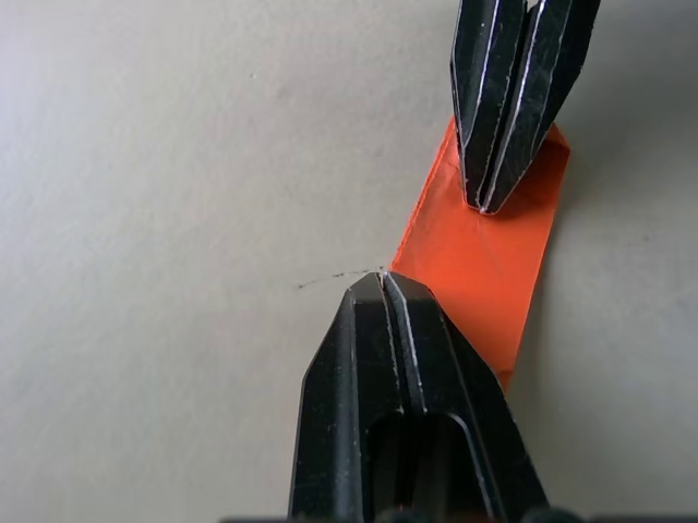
Input: I'd like to know the distance between the paper at [480, 272] and point [111, 344]. Measure in centimeters. A rough figure will do. Use a full sentence.
Output: The estimated distance from point [111, 344] to the paper at [480, 272] is 10 centimetres.
Input: How far does the camera sit from the paper at [480, 272] (centimeters)? A rough figure will do. Use a full sentence.
Output: Along the camera's viewing axis, the paper at [480, 272] is 11 centimetres out.
Input: Identify the one closer to the camera: point [517, 39] or point [348, 224]. Use a full sentence.
Output: Measured from the camera, the closer of point [517, 39] and point [348, 224] is point [517, 39].
Input: Say the depth of point [106, 357]. Measure in centimeters. A rough figure will do. Use a full sentence.
Output: The distance between the camera and point [106, 357] comes out to 11 centimetres.
